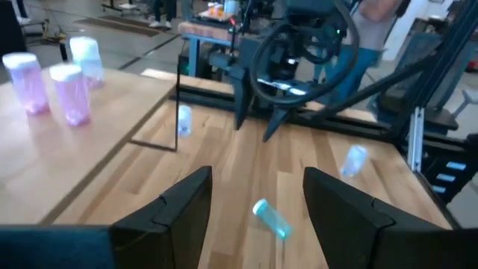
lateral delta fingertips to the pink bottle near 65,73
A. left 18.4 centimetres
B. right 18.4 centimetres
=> A.
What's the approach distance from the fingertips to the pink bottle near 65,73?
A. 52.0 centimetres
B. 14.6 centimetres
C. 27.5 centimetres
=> B.
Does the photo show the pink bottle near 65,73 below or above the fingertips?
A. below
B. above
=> B.
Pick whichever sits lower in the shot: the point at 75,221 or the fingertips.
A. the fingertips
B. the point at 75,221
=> B.
